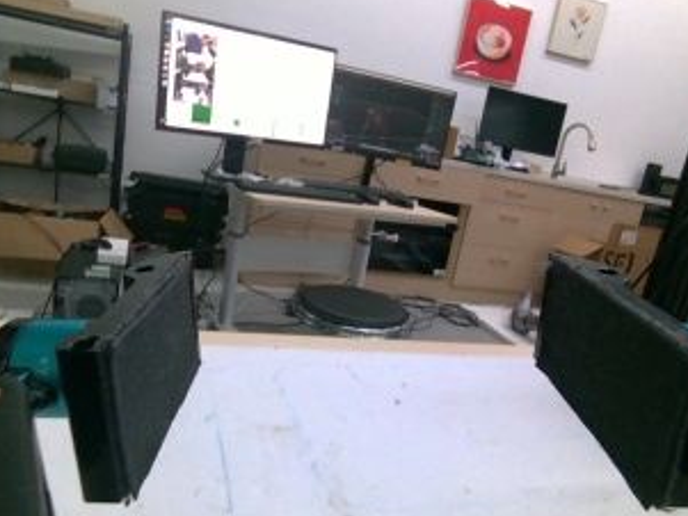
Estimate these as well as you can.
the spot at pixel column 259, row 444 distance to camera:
12.0 in.
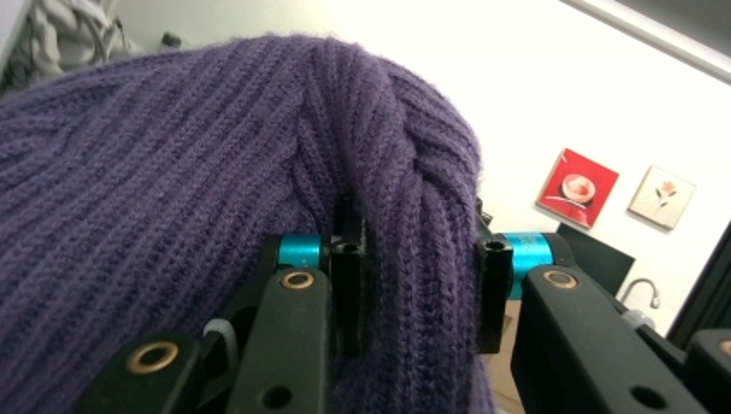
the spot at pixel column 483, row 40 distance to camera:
112.4 in.
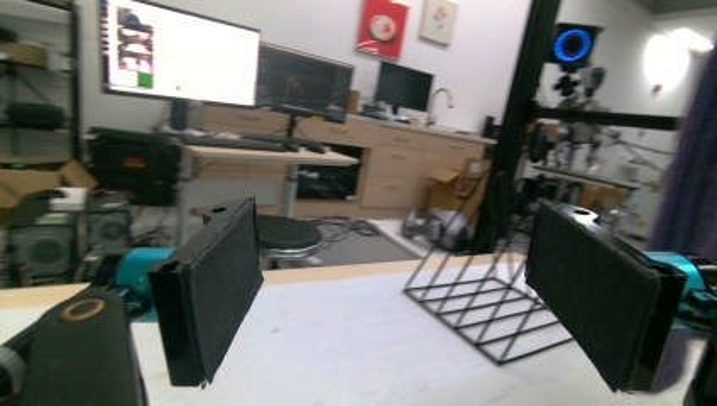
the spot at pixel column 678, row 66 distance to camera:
206.3 in.
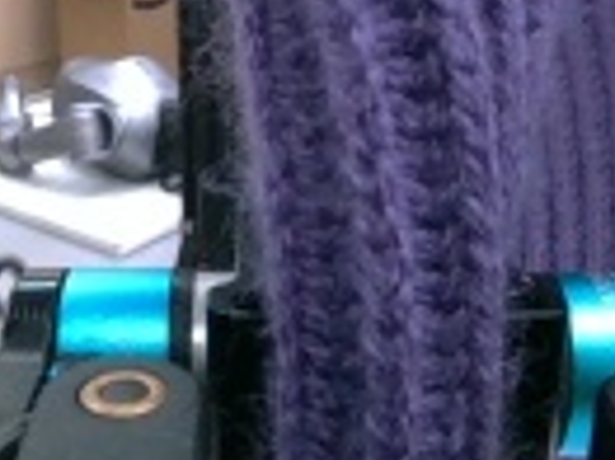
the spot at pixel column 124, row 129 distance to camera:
88.1 in.
